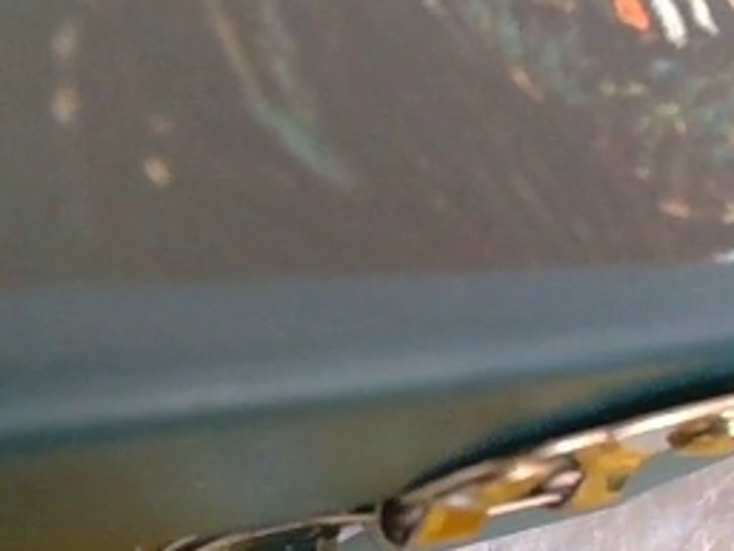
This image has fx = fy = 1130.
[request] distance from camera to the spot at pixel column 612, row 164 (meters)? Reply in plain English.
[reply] The range from the camera to the spot at pixel column 612, row 164 is 0.068 meters.
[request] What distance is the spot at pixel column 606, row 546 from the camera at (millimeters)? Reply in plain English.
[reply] Along the camera's viewing axis, the spot at pixel column 606, row 546 is 259 millimeters out.
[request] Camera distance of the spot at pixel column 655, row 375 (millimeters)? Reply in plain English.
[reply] The distance between the lens and the spot at pixel column 655, row 375 is 69 millimeters.
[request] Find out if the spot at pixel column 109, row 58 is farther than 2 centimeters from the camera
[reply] Yes
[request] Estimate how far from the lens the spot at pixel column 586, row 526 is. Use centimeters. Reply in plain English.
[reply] The distance between the lens and the spot at pixel column 586, row 526 is 25.3 centimeters.
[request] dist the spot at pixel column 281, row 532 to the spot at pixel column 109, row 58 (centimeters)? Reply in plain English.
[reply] The direct distance between the spot at pixel column 281, row 532 and the spot at pixel column 109, row 58 works out to 3.8 centimeters.
